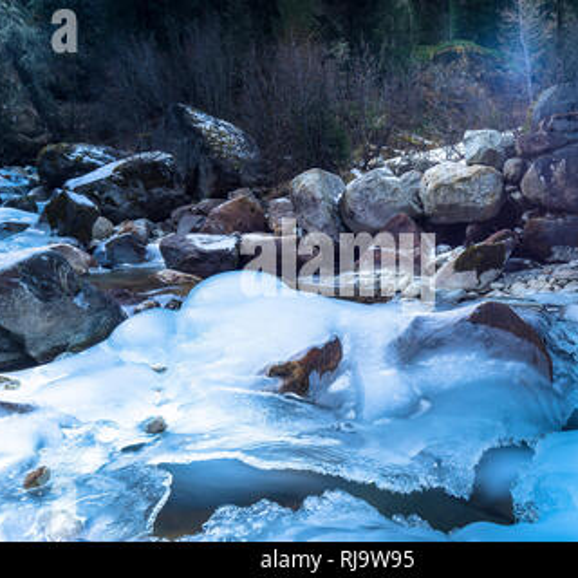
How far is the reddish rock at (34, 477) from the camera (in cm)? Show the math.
Endpoints: (23, 487), (49, 469)
Physical size ≈ 11.5 cm
Size in the image = sqrt((49 - 23)^2 + (487 - 469)^2) = 32 px
Focal length ≈ 470 px
Distance = focal length * physical size / size in the image = 470 * 11.5 / 32 = 168.9 cm
